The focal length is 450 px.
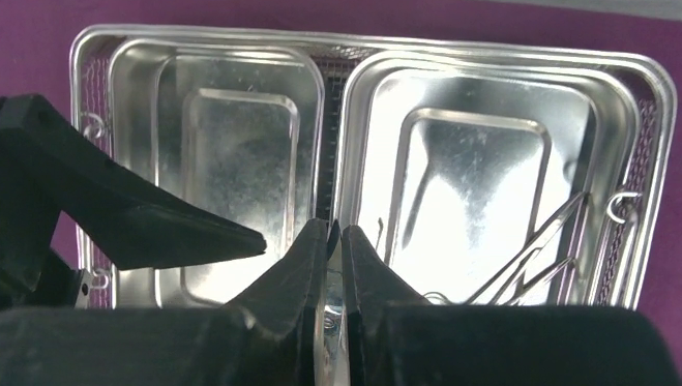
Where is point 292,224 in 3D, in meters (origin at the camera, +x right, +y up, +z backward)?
(-0.036, -0.023, -0.338)

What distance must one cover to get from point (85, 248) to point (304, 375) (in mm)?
319

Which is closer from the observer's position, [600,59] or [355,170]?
[600,59]

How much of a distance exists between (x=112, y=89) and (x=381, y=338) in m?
0.32

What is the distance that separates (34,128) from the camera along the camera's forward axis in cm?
16.5

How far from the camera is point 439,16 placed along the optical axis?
0.29m

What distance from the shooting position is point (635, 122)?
0.22 m

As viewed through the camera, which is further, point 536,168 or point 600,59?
point 536,168

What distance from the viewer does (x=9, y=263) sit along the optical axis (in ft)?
0.52

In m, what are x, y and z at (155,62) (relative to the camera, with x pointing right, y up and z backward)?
(-0.140, 0.099, -0.336)

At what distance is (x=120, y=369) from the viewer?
0.03 meters

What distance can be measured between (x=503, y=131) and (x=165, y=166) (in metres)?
0.26

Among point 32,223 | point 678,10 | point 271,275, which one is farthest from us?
point 678,10

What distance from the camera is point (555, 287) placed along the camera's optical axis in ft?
0.97

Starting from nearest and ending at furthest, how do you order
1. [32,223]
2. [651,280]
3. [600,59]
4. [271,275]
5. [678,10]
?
[271,275] < [32,223] < [600,59] < [678,10] < [651,280]

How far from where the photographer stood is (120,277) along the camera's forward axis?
348 mm

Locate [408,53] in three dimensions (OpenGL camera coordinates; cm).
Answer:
(3.7, 7.7, -24.4)

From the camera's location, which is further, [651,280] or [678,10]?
[651,280]

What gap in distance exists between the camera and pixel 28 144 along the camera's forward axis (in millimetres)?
164

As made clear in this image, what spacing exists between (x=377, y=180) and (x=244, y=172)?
0.335 ft

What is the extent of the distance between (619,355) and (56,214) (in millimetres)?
208

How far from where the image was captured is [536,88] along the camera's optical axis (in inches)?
10.80

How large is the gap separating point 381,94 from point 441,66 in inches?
1.70
